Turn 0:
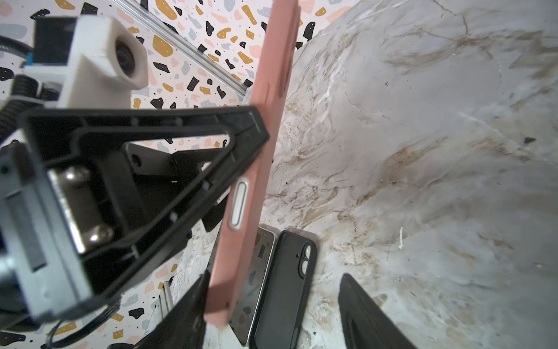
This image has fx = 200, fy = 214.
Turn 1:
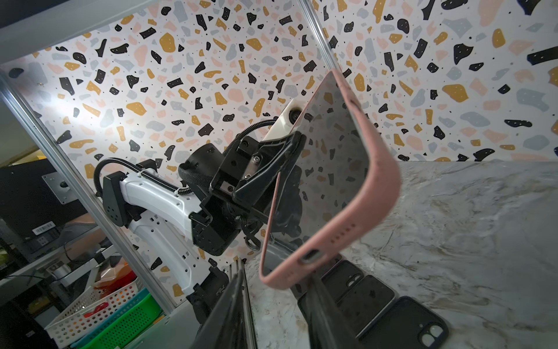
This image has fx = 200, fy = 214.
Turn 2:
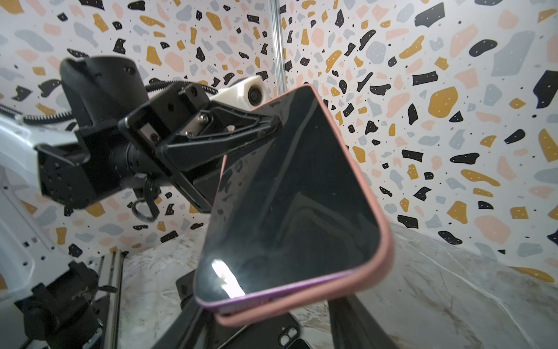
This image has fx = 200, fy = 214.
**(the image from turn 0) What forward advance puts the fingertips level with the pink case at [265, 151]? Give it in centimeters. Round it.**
Roughly 2 cm.

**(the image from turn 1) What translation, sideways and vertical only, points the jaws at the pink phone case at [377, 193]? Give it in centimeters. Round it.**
3 cm right, 6 cm up.

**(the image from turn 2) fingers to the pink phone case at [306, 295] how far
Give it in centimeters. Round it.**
Roughly 4 cm.

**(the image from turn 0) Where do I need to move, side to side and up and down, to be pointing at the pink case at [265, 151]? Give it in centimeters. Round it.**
0 cm left, 6 cm up.

